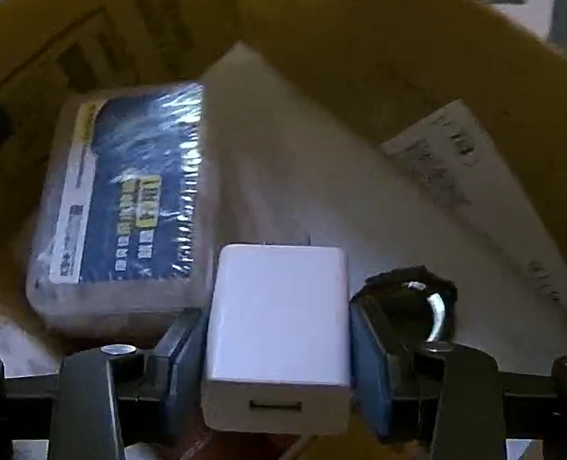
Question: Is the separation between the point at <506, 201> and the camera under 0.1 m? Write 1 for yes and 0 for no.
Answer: 0

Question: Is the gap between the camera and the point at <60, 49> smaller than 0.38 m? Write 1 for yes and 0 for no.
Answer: 1

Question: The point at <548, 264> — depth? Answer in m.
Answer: 0.188 m

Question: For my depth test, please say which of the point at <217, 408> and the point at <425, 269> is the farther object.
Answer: the point at <425, 269>

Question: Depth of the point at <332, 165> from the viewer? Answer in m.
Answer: 0.233 m

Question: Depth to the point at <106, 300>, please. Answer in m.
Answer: 0.172 m

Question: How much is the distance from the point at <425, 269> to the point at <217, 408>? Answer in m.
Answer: 0.107 m

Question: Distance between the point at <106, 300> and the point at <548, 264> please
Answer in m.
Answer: 0.131 m

